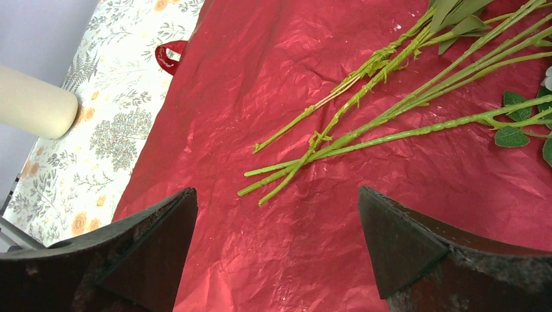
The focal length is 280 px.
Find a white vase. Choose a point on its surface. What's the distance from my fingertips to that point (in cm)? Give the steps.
Where the fingertips would meet: pixel (277, 193), depth: about 14.9 cm
White vase: pixel (39, 106), depth: about 47.5 cm
Ahead = object depth - fingertip depth = 47.5 - 14.9 = 32.6 cm
Right of the fingertips: about -40.8 cm
Down from the fingertips: about -10.8 cm
Distance = sqrt(ahead^2 + right^2 + down^2) = sqrt(32.6^2 + (-40.8)^2 + (-10.8)^2) = 53.3 cm
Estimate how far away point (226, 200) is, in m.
0.317
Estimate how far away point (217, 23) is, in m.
0.393
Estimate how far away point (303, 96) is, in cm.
30.5
